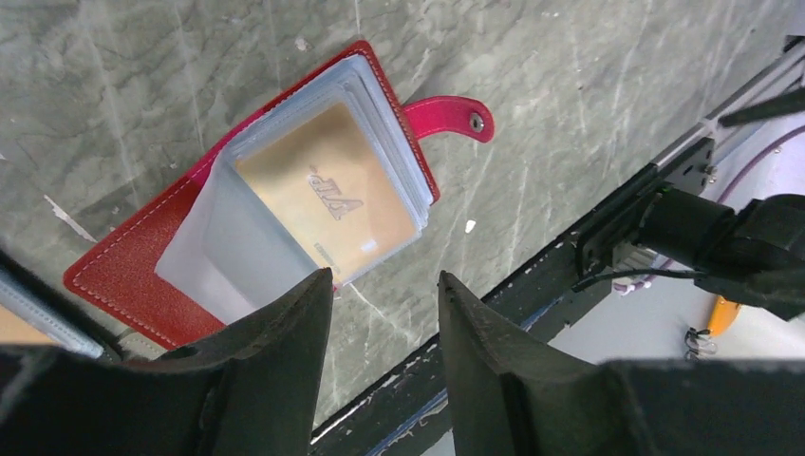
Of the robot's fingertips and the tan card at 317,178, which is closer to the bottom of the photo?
the robot's fingertips

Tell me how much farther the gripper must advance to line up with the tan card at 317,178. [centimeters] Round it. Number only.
6

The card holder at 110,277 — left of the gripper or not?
yes

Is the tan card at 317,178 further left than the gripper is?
yes

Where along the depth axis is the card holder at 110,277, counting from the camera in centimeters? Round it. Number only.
16

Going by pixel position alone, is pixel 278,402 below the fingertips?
yes

